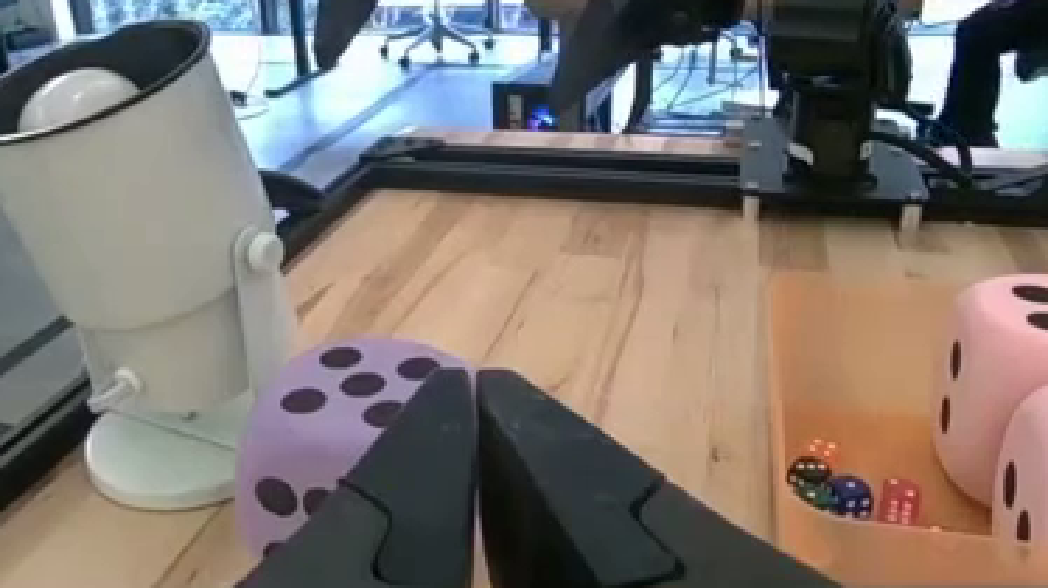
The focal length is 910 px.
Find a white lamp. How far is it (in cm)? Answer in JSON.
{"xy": [102, 135], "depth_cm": 32.9}
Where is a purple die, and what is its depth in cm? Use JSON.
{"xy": [340, 390], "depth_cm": 33.8}
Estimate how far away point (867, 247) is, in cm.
61.5
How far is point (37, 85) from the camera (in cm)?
38.6
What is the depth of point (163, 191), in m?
0.350
